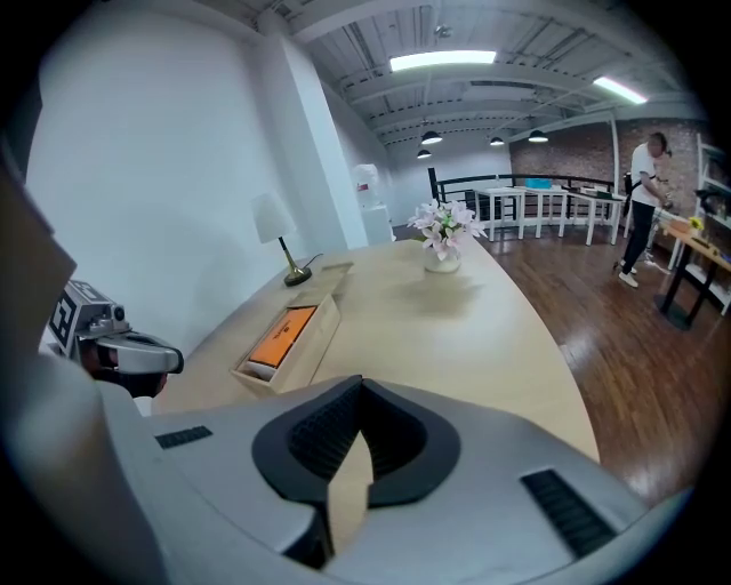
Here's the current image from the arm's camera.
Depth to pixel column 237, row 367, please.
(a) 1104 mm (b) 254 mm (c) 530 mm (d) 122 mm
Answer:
(b)
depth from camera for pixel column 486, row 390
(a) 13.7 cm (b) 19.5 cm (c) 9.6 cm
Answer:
(b)
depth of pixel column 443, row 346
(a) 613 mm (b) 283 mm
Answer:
(b)
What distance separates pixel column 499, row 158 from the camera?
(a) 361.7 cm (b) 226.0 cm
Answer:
(a)
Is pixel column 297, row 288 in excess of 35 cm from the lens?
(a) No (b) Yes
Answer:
(b)
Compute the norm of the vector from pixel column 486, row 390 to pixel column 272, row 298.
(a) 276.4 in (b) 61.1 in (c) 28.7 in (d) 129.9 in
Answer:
(c)
